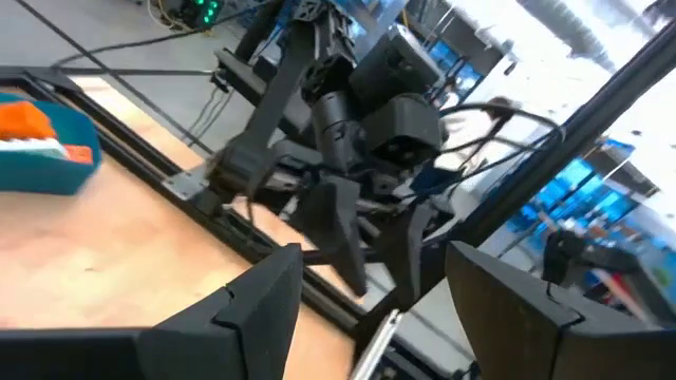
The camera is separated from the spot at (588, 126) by 44.5 cm.
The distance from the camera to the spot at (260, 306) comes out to 6.8 cm.
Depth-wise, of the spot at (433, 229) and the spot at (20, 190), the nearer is the spot at (433, 229).
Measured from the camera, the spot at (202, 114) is 271.8 cm away.
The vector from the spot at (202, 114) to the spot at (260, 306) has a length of 293.8 cm.
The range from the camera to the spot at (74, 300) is 37.7 cm.
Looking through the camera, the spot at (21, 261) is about 37.4 cm away.
